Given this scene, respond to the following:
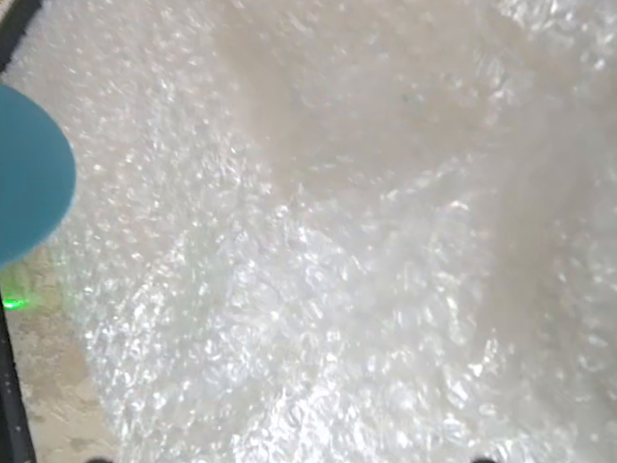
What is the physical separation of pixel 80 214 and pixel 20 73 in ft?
0.370

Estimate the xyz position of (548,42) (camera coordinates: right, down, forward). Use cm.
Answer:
(7.0, -5.2, 17.5)

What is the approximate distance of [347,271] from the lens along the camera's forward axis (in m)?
0.203

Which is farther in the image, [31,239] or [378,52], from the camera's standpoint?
[378,52]

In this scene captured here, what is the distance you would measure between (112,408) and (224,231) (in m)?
0.087

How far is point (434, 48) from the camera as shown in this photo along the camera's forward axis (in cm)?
19.5

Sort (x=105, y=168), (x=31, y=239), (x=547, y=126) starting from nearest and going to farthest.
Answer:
(x=31, y=239), (x=547, y=126), (x=105, y=168)

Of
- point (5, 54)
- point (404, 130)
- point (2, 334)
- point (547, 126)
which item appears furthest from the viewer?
point (5, 54)

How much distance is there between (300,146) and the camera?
22.1 centimetres

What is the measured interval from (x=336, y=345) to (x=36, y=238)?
0.329 feet

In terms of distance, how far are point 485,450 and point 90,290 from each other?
183 mm

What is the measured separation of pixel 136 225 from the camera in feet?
0.873

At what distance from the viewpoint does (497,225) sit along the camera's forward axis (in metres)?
0.177

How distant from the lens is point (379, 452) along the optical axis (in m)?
0.189

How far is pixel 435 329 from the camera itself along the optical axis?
0.184 m

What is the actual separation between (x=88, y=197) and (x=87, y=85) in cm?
5.8

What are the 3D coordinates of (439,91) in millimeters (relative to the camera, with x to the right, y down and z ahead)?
(42, -43, 192)

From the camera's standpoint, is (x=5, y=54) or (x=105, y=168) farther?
(x=5, y=54)

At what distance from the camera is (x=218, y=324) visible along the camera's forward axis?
23.2 cm

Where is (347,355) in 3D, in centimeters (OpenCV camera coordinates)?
(1.2, 3.6, 19.9)

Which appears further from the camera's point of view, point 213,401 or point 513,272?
point 213,401

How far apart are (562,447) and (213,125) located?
0.162 meters

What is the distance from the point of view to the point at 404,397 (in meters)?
0.187
